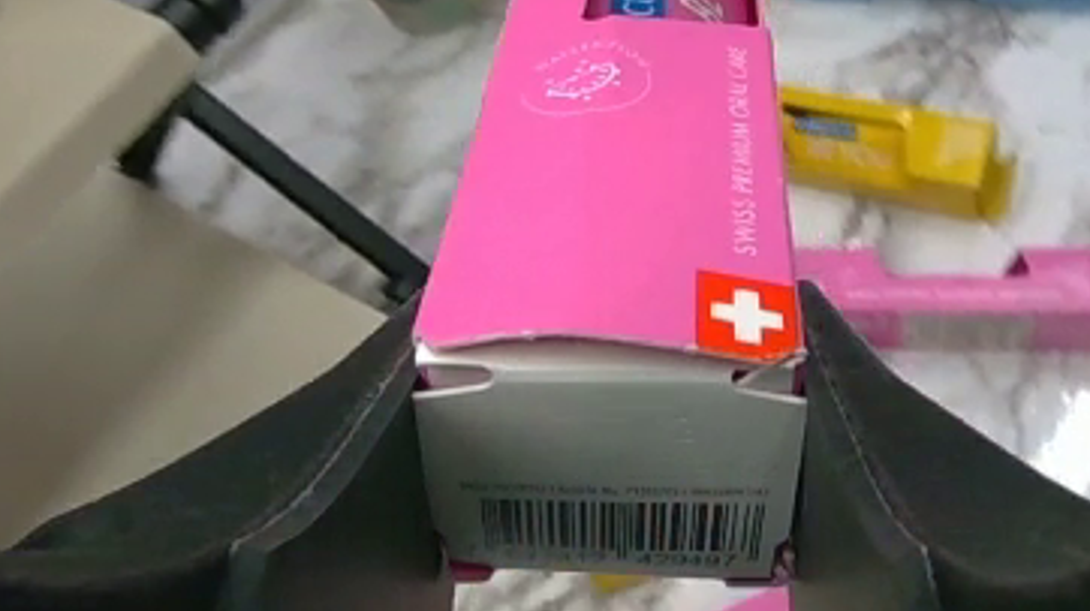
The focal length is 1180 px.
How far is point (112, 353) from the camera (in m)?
0.591
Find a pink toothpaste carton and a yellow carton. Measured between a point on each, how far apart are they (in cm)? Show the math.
Pink toothpaste carton: at (1046, 305), depth ~ 49.0 cm
Yellow carton: at (925, 158), depth ~ 55.1 cm
Difference in the image plane ~ 7.2 cm
Depth difference = 55.1 - 49.0 = 6.1 cm
Distance = sqrt(difference in the image plane**2 + depth difference**2) = sqrt(7.2**2 + 6.1**2) = 9.4 cm
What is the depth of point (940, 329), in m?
0.511
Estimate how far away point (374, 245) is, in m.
0.578
